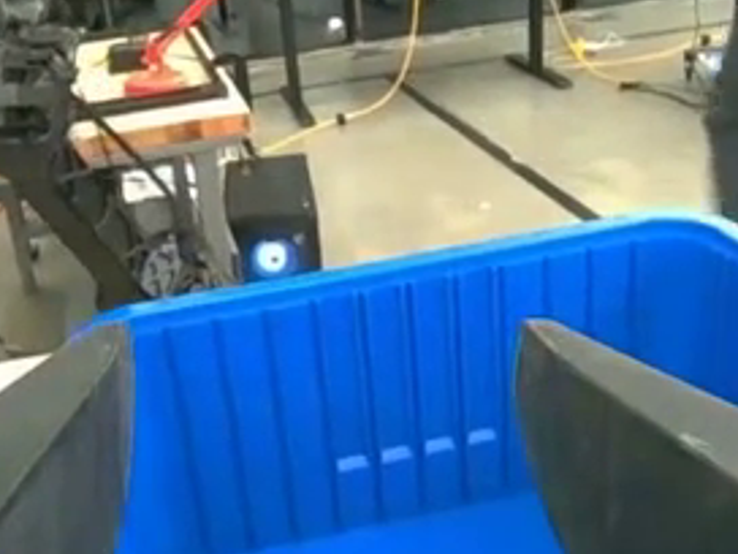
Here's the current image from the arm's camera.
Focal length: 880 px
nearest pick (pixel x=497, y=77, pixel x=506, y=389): pixel x=506, y=389
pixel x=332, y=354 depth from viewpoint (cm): 60.6
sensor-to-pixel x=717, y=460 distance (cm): 7.6
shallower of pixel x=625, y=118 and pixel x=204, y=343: pixel x=204, y=343
